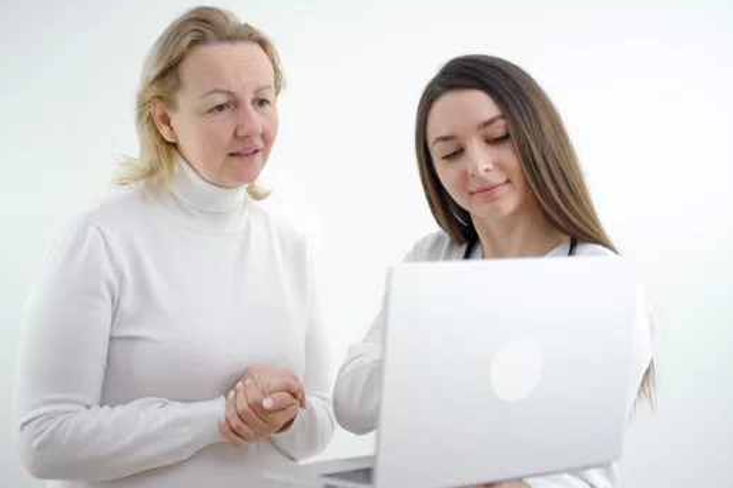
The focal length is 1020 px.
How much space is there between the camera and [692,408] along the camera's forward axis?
3.85 m

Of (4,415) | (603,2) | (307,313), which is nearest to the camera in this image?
(307,313)

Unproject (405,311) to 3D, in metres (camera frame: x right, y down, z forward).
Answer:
(0.05, 0.08, 1.26)

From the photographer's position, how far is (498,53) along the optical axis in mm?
3610

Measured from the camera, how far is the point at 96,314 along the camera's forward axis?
1.82 meters

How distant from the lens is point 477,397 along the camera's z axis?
52.9 inches

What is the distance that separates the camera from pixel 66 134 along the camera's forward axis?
123 inches

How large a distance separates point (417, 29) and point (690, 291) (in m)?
1.43

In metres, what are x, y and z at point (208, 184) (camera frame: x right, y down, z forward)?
(-0.30, -0.11, 1.97)

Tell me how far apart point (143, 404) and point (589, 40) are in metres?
2.46

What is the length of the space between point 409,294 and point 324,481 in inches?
10.5

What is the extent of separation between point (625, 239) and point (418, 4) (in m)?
1.14

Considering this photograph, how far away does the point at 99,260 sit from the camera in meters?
1.85

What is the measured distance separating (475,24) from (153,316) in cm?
208

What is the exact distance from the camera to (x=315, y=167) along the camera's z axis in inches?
135

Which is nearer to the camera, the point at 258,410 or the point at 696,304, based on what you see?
the point at 258,410

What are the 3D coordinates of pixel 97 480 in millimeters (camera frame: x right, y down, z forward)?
(-501, 440, 1899)

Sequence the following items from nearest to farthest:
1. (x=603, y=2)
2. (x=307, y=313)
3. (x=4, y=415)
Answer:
(x=307, y=313) → (x=4, y=415) → (x=603, y=2)

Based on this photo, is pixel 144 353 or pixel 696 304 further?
pixel 696 304

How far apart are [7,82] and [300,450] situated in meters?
1.64

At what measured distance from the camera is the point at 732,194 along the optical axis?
3.90 m

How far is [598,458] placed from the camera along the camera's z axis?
4.96 ft

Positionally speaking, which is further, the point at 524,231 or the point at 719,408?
the point at 719,408
